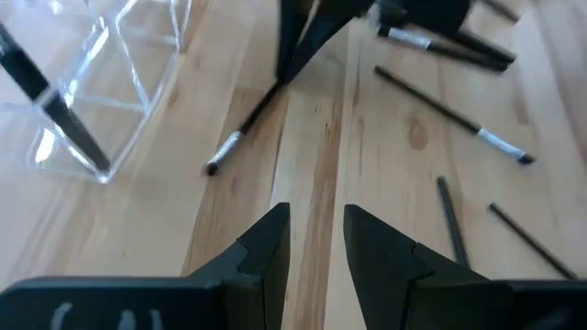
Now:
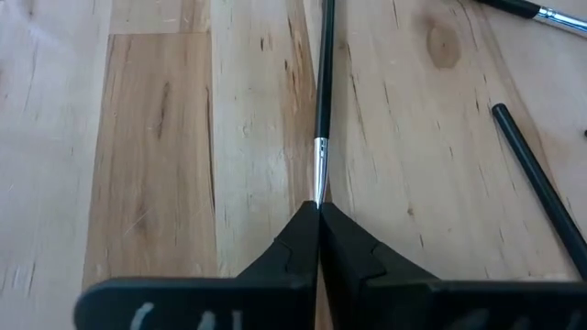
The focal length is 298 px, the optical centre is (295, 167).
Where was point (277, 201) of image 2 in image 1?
[305, 196]
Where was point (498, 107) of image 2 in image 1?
[441, 177]
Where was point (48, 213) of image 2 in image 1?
[186, 169]
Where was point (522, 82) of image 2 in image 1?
[461, 168]
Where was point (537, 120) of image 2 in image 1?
[464, 192]
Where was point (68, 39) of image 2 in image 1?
[213, 83]
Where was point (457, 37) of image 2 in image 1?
[428, 133]
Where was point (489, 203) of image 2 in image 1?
[422, 230]
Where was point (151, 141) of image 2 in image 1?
[245, 147]
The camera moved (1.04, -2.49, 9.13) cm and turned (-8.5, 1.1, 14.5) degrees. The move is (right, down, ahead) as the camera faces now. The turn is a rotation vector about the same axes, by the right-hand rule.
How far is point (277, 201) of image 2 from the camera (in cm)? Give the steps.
Same point in image 1: (305, 196)
Lens distortion: small
Without the rotation = (305, 196) rotated by (8.5, -1.1, -14.5) degrees = (301, 149)
Disparity in y = 149 - 201 = -52 px
Pixels from centre = 149 - 167 = -18 px
Depth = (focal length * move down - pixels from centre * move ahead) / disparity = (298 * (-2.49) - (-18) * 9.13) / (-52) = (-742.02 - (-164.34)) / (-52) = -577.68 / (-52) = 11.1 cm
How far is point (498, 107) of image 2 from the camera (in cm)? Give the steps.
Same point in image 1: (441, 177)
Lens distortion: small
Without the rotation = (441, 177) rotated by (8.5, -1.1, -14.5) degrees = (428, 97)
Disparity in x = 428 - 498 = -70 px
Pixels from centre = 428 - 295 = 133 px
Depth = (focal length * move right - pixels from centre * move ahead) / disparity = (298 * 1.04 - 133 * 9.13) / (-70) = (309.92 - 1214.29) / (-70) = -904.37 / (-70) = 12.9 cm
